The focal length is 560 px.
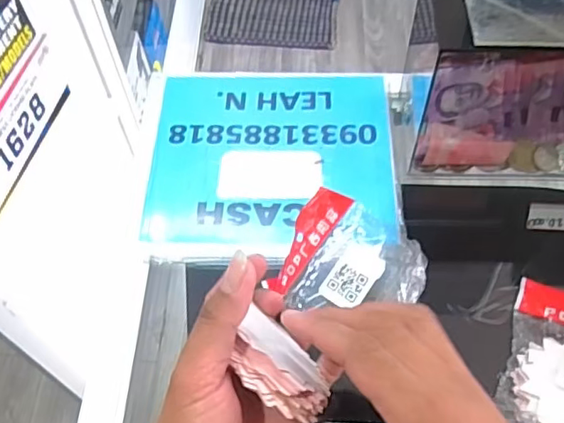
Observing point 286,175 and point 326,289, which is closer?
point 326,289

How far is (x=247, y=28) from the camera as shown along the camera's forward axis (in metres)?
2.11

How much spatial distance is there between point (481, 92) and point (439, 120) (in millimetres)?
38

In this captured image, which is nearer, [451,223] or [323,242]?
[323,242]

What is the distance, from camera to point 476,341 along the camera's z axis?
54.4 centimetres

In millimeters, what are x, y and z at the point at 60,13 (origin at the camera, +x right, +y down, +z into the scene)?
(-384, -339, 1004)

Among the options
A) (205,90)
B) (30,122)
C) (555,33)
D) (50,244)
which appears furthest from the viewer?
(50,244)

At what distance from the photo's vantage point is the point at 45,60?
3.245ft

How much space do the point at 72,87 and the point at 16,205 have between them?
256 millimetres

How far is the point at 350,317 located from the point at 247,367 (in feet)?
0.20

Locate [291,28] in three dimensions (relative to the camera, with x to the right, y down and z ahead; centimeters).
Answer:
(3.6, -65.6, 210.4)

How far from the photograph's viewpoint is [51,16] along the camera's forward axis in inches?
38.57

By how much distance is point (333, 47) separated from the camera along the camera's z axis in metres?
2.03

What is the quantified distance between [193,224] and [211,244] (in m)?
0.02

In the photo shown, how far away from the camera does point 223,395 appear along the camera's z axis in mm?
270

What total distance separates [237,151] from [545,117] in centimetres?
25.7

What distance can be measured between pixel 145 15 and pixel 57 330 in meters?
0.87

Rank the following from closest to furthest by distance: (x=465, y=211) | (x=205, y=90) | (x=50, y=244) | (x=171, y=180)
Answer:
(x=171, y=180) → (x=205, y=90) → (x=465, y=211) → (x=50, y=244)

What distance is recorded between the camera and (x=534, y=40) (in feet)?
1.21

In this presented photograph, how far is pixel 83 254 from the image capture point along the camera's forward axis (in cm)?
117.5

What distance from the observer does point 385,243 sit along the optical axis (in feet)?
1.44

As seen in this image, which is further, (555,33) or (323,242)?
(323,242)

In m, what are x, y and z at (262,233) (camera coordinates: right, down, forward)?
(-0.016, 0.018, 0.455)
